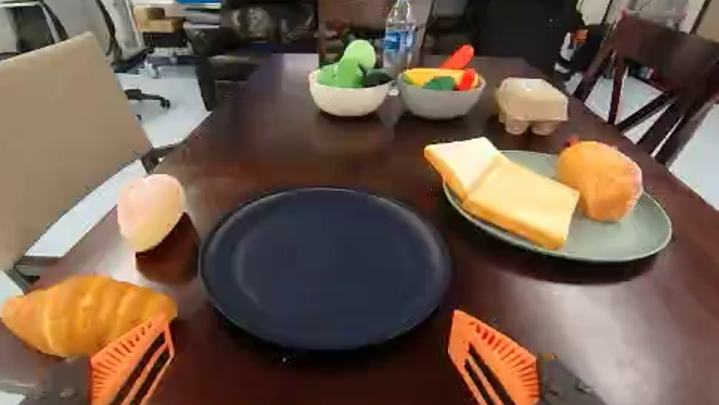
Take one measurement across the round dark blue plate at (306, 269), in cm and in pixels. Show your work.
Physical size ≈ 24.3 cm
Edge pixels: (201, 269), (448, 269)
Size in the image = 448 − 201 = 247 px
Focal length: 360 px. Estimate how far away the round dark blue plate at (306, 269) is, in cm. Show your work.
Distance = focal length × physical size / size in the image = 360 × 24.3 / 247 = 35.4 cm
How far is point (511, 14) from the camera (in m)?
2.729
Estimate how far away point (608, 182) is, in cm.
41.0
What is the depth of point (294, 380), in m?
0.275
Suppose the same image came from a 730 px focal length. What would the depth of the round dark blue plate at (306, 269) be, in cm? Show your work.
Distance = focal length × physical size / size in the image = 730 × 24.3 / 247 = 71.8 cm
